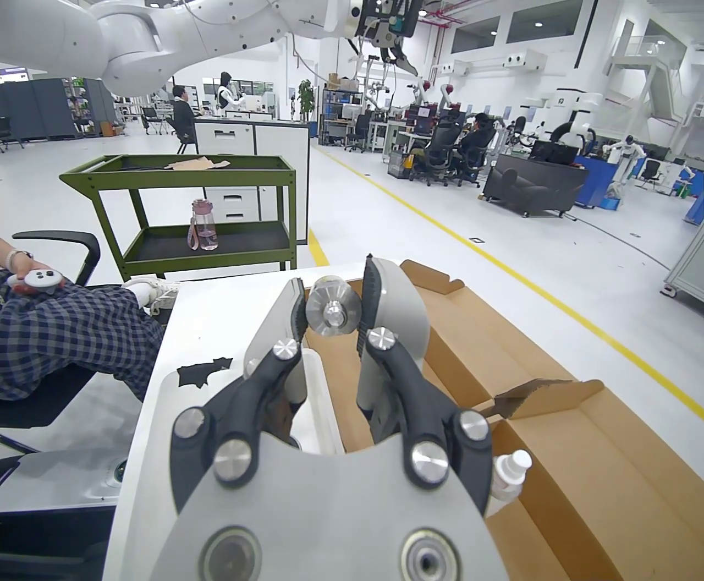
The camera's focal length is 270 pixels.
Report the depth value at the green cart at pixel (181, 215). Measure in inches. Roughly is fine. It's 97 inches away.
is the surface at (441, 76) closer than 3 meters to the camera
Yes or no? no
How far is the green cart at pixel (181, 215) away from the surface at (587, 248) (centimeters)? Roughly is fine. Close to 411 centimeters.
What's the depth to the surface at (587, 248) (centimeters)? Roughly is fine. Somewhere near 261 centimeters.
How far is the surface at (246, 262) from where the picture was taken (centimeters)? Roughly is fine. The surface at (246, 262) sits about 106 centimeters away.
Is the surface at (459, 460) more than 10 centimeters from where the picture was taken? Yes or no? no
